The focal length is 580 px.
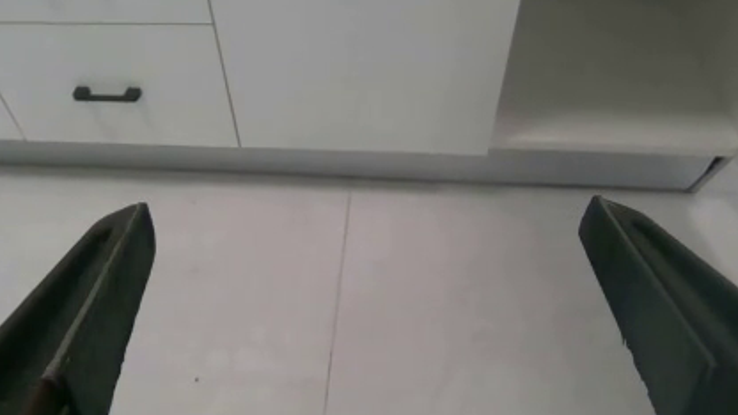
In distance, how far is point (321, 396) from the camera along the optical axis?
2.567 ft

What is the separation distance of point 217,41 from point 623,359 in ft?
2.35

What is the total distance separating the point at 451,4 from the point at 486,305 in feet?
1.40

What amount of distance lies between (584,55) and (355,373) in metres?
0.71

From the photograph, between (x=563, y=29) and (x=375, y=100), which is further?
(x=563, y=29)

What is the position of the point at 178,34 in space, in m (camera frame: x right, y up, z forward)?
(-0.268, 0.239, 0.821)

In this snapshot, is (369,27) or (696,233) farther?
(696,233)

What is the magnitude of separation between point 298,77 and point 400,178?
292 millimetres

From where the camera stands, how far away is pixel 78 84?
894 mm

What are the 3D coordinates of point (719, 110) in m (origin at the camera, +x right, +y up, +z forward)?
(0.562, 0.154, 1.004)

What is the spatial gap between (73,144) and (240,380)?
21.72 inches

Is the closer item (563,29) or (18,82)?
(18,82)

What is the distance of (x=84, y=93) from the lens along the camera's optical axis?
2.912 ft

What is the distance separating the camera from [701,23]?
107.0cm

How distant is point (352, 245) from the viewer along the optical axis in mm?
965

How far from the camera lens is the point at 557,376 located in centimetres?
81.3

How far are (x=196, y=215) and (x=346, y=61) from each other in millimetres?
382

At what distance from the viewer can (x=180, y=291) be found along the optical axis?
0.90 meters

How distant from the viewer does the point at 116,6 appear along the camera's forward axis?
79.3 centimetres

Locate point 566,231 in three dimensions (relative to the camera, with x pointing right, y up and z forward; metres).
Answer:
(0.318, -0.042, 0.986)

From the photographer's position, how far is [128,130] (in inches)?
37.68
